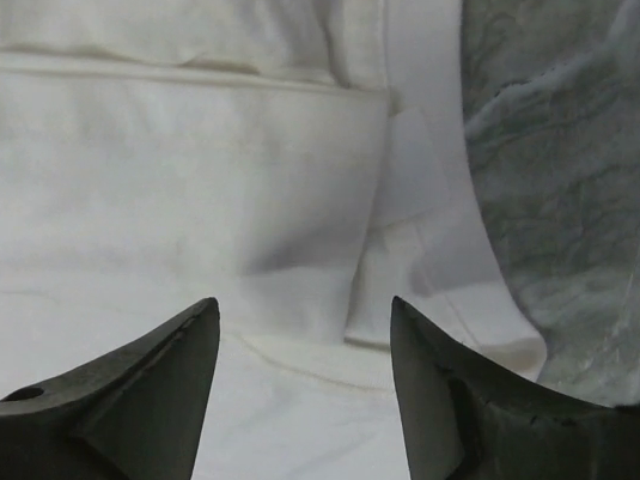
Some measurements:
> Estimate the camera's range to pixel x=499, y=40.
11.7 cm
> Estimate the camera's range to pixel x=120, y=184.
16.3 cm
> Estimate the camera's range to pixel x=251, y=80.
13.4 cm
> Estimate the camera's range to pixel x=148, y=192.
16.1 cm
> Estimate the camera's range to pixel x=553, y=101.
12.1 cm
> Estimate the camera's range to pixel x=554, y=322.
15.8 cm
